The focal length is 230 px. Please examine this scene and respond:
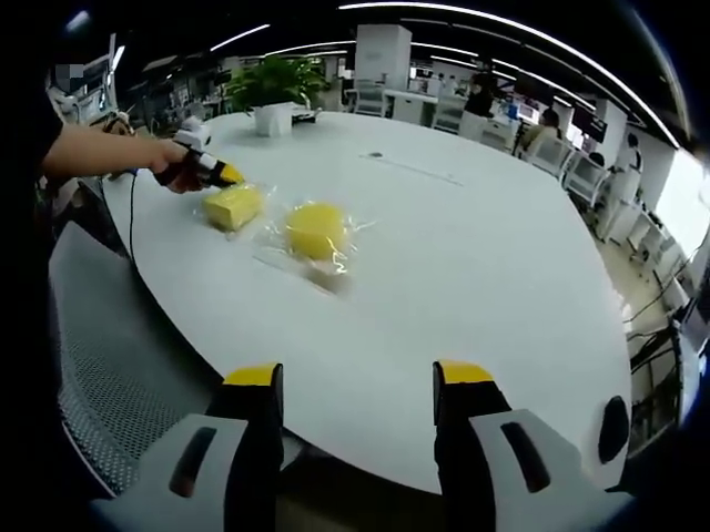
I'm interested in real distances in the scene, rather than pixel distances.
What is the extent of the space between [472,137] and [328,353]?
9.423 feet

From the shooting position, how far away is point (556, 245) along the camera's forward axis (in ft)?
1.19

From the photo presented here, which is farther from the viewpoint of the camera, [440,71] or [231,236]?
[440,71]

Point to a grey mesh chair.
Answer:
[101, 366]

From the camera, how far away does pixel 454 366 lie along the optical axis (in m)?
0.10

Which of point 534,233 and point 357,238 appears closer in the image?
point 357,238

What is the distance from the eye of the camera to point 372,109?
2.79 m

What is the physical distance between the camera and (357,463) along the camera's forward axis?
14.1cm

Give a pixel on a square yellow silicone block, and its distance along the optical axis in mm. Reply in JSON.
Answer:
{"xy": [233, 207], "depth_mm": 321}

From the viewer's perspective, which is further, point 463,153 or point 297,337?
point 463,153

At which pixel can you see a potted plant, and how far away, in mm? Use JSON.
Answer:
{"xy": [275, 91], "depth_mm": 606}

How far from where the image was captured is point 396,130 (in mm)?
842

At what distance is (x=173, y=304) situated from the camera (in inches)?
9.31

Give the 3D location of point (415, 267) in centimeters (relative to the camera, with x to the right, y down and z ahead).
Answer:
(7.7, 0.7, 30.3)

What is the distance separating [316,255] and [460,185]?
39.8 centimetres

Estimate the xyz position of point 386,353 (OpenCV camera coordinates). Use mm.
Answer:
(29, 90, 219)

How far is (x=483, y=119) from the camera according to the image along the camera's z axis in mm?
2011

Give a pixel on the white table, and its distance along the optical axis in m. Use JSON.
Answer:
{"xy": [466, 254], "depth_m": 0.327}

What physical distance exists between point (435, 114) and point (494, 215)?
2.98 metres

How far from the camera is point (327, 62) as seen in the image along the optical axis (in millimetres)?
3967

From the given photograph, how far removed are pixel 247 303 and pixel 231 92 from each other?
82.9cm
